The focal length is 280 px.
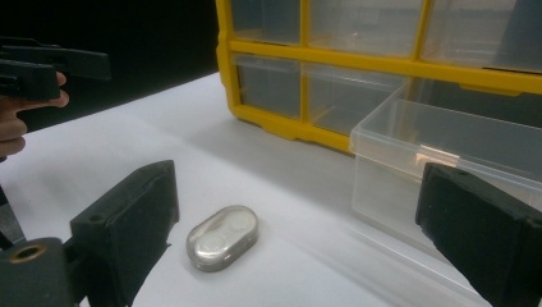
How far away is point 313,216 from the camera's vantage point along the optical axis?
0.845 ft

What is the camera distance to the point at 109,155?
0.371 m

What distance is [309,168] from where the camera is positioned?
322mm

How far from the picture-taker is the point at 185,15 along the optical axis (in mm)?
578

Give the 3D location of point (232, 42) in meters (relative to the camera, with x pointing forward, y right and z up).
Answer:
(0.379, -0.053, 0.151)

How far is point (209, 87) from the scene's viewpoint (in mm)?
578

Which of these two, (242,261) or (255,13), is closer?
(242,261)

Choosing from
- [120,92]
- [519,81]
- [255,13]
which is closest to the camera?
[519,81]

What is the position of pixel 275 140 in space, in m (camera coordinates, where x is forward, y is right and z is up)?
(0.382, 0.007, 0.018)

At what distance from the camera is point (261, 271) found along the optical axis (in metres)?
0.212

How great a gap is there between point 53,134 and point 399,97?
1.615ft

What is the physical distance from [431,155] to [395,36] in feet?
0.489

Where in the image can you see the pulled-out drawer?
(441, 154)

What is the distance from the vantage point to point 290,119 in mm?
378

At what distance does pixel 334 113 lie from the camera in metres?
0.334

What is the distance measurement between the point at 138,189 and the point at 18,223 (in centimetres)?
30.0

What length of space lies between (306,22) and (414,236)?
235 mm

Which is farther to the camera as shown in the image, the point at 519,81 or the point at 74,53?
the point at 74,53
